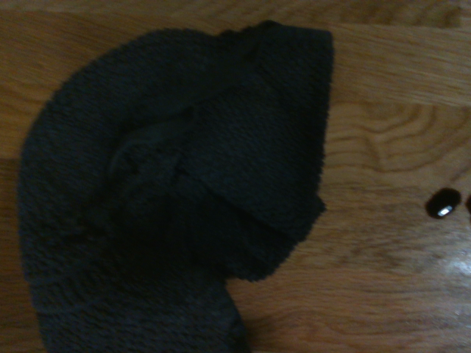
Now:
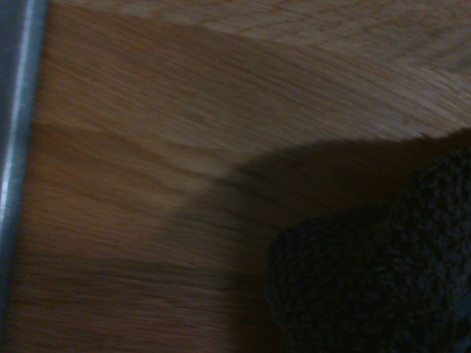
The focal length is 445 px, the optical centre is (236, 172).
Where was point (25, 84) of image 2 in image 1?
out of view
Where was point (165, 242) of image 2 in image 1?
[17, 145]
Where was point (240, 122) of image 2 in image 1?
[66, 66]
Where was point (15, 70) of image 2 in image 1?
out of view
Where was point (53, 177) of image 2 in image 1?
out of view
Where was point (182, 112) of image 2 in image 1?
[30, 64]
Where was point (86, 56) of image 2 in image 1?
out of view
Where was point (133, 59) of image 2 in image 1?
[2, 35]
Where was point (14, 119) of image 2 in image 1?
out of view
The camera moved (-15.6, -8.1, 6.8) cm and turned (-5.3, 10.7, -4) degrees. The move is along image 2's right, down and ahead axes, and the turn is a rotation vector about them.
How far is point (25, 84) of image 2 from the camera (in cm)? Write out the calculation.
Match in image 1: out of view, so can't triangulate
Estimated depth ≈ 17.3 cm
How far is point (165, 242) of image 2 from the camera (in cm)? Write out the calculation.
Match in image 1: (17, 145)
Lens distortion: small
Corrected for the turn = (17, 145) rotated by (5.3, -10.7, 4) degrees = (-97, 77)
Disparity in x = -97 - 165 = -262 px
Pixels from centre = -97 - 236 = -333 px
Depth = (focal length × move right - pixels from centre × move ahead) / disparity = (445 × (-15.6) - (-333) × 6.8) / (-262) = (-6942 - (-2264.4)) / (-262) = -4677.6 / (-262) = 17.9 cm
